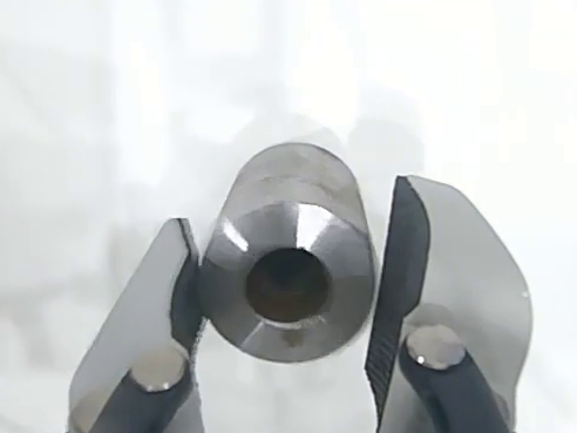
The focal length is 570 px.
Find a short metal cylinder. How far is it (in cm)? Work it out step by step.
Position in the image: (289, 283)
Edge pixels: (204, 252), (373, 252)
Apparent span = 373 - 204 = 169 px
Physical span ≈ 3.0 cm
Depth = focal length · physical span / apparent span = 570 · 3.0 / 169 = 10.1 cm
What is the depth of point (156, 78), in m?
0.155
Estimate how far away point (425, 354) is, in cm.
8.1
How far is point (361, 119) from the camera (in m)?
0.157
